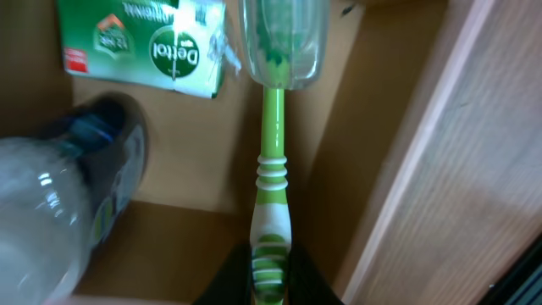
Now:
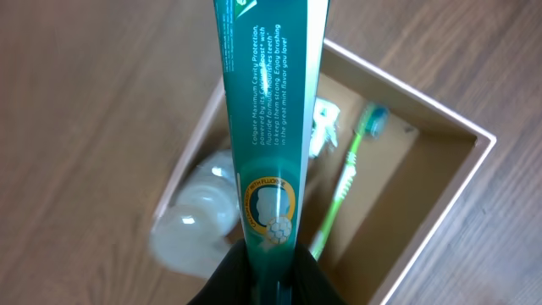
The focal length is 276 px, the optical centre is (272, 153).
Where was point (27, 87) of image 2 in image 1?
out of view
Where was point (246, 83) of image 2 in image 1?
moved
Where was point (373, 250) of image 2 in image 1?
[326, 204]
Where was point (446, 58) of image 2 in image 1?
out of view
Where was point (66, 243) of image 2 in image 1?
out of view
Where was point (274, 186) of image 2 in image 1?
moved
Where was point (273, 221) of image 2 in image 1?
moved
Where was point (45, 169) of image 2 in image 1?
out of view
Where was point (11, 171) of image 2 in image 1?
out of view
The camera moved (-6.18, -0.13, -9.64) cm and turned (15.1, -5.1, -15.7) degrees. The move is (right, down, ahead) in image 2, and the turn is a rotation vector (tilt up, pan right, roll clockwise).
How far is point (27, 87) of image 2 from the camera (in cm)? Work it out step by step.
In image 1: out of view, so can't triangulate
Depth by eye ≈ 29.8 cm
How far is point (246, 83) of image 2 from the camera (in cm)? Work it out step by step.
In image 1: it moved, so can't triangulate
Depth by eye ≈ 6.2 cm
